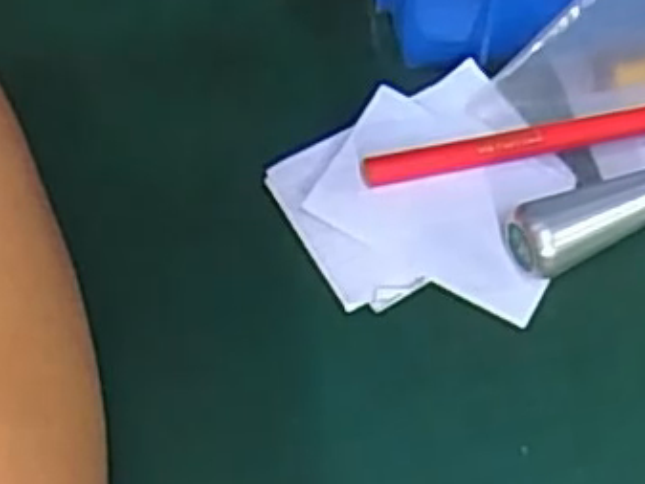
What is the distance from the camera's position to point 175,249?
31.8cm

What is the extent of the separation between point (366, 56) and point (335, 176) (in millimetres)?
50

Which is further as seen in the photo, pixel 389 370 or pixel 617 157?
pixel 617 157

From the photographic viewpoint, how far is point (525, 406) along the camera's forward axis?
0.942 feet

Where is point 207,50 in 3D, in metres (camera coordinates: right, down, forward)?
(-0.036, -0.061, 0.349)

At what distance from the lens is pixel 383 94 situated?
33.1cm

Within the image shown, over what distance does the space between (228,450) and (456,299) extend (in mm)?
77

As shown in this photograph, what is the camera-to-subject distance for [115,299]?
31.2cm

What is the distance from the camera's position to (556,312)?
0.30 m

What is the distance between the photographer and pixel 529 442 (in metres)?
0.28

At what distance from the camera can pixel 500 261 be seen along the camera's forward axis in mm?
307

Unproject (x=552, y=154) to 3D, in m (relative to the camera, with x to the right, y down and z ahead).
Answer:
(0.070, -0.027, 0.321)

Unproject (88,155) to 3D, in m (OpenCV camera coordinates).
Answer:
(-0.069, -0.026, 0.333)

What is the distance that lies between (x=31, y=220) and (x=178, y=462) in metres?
0.07

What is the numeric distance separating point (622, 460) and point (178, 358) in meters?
0.12

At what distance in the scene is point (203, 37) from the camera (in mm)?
352

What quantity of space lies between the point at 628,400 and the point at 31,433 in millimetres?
157

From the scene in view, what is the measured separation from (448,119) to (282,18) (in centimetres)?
6.8

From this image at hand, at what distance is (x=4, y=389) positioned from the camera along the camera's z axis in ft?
0.75

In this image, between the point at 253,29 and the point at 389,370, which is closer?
the point at 389,370
